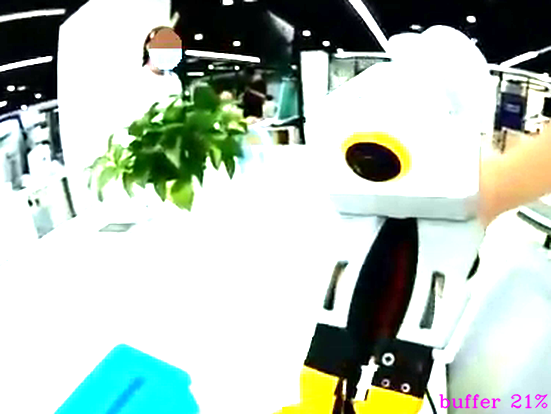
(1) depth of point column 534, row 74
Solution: ~3398 millimetres.
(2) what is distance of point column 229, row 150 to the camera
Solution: ~741 millimetres.
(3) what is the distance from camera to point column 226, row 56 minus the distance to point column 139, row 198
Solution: ~3719 millimetres.
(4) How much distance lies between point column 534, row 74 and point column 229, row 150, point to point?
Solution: ~5288 millimetres.
